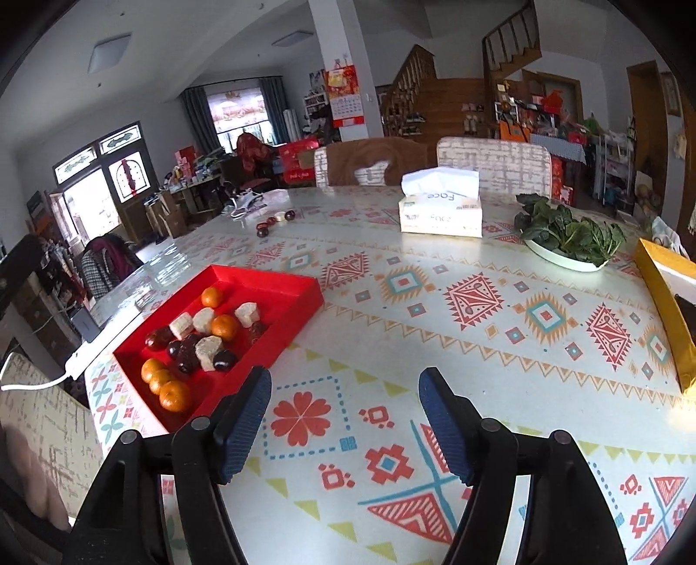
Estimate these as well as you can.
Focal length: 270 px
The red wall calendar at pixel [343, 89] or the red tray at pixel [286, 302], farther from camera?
The red wall calendar
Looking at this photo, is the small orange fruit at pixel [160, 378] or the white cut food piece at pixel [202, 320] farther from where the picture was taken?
The white cut food piece
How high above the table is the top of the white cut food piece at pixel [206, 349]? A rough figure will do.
0.03 metres
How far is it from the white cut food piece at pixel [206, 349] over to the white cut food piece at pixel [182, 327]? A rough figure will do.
0.09 metres
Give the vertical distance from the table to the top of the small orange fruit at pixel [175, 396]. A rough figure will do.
0.04 metres
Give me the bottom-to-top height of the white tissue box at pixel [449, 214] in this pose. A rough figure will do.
0.06 metres
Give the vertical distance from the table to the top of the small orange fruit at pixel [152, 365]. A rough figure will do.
0.04 metres
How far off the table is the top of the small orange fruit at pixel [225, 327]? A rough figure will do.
0.03 metres
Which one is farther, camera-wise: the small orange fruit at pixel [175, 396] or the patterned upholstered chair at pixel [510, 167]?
The patterned upholstered chair
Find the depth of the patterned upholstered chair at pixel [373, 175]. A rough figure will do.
0.92 metres
